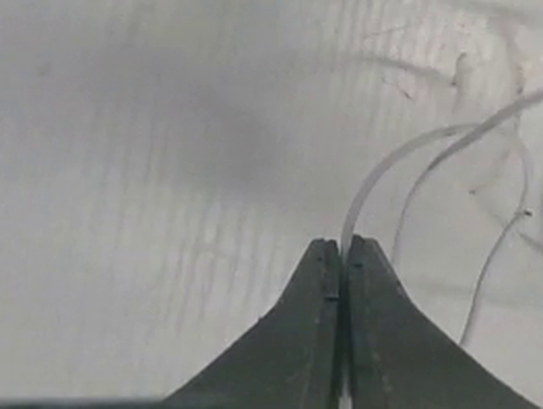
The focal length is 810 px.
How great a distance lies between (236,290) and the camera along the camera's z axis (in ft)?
0.693

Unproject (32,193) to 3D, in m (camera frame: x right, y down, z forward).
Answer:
(-0.057, -0.003, 0.201)

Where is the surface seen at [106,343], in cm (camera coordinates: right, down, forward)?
(-4.2, 3.5, 21.5)

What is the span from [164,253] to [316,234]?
0.127ft

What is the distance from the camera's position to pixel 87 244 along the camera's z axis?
206 millimetres

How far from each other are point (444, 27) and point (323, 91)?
34mm

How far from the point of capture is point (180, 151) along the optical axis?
0.199 m

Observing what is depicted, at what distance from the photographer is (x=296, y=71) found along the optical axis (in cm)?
19.4

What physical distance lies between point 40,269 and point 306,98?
7.9cm

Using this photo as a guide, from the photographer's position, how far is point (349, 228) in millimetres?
208

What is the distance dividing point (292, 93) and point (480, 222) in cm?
6.0

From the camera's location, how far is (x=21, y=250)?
8.09 inches

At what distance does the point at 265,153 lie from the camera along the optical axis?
7.89 inches

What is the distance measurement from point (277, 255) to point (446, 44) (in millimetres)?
68

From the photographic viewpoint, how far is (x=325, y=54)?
193 mm

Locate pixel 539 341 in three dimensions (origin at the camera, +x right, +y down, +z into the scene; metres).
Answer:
(0.075, 0.038, 0.221)

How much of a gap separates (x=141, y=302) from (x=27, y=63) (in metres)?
0.065

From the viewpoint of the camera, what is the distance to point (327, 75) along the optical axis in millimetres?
195
